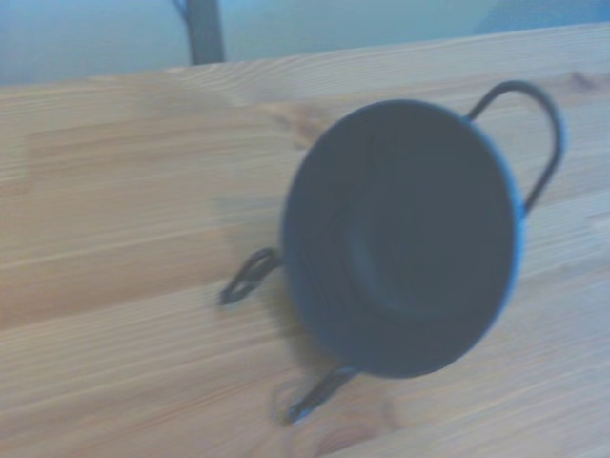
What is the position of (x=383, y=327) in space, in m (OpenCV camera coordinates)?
(0.041, 0.049, 0.303)

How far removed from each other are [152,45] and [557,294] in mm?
527

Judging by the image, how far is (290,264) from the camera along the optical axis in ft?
1.014

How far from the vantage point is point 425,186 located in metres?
0.292

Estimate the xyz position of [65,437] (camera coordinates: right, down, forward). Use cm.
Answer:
(-11.1, 9.6, 27.6)

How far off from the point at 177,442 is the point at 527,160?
0.979ft

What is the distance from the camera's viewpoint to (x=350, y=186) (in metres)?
0.308

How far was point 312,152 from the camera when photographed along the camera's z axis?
0.295 metres

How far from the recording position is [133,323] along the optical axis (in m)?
0.310

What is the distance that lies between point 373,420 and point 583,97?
315 mm

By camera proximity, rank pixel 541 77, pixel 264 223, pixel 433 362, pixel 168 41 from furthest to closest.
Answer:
1. pixel 168 41
2. pixel 541 77
3. pixel 264 223
4. pixel 433 362

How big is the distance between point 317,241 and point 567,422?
6.57 inches

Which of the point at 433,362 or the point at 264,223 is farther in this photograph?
the point at 264,223

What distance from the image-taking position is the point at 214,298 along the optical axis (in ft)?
1.067

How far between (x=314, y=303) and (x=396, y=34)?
66.5cm

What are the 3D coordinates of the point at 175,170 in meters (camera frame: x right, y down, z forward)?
(-0.079, -0.039, 0.366)

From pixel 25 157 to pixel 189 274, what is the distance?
12.4 centimetres

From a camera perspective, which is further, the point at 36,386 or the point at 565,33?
the point at 565,33

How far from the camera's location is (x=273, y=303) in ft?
1.080

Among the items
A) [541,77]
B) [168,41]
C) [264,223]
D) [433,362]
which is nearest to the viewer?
[433,362]

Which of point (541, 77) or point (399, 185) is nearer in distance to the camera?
point (399, 185)

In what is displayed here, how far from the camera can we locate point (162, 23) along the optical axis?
66.5 centimetres

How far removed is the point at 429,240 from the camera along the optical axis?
0.297 metres
